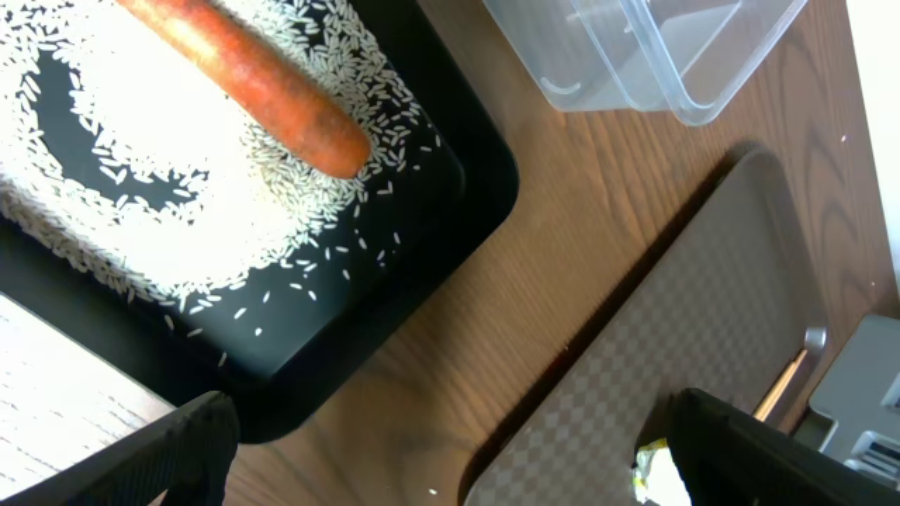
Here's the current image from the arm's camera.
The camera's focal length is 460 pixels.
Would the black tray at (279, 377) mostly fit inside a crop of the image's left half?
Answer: yes
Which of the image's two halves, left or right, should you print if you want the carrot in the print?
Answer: left
